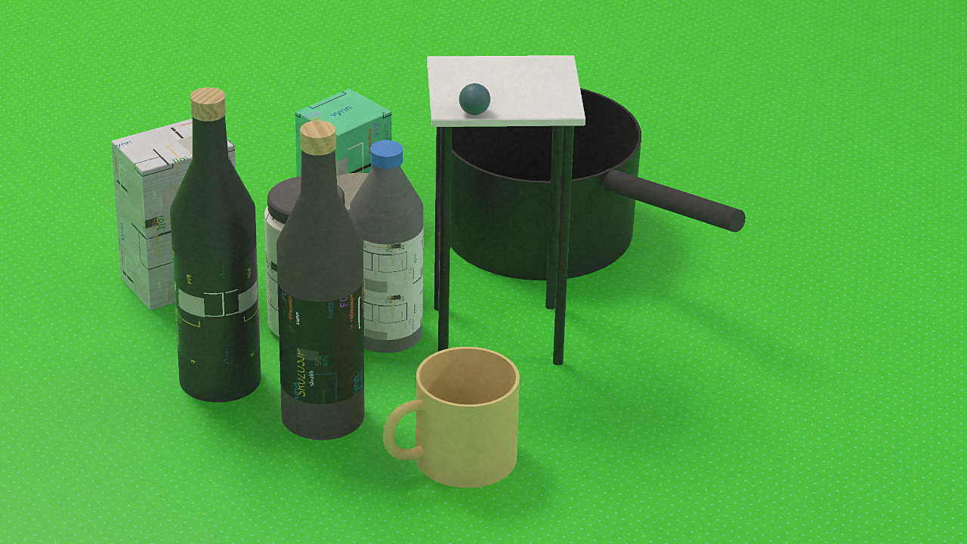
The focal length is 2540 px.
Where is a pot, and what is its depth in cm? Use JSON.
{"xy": [520, 209], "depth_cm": 247.5}
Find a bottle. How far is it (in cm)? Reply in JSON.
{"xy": [214, 265], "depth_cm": 225.5}
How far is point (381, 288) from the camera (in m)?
2.369
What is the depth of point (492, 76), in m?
2.306
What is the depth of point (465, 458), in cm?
222.0
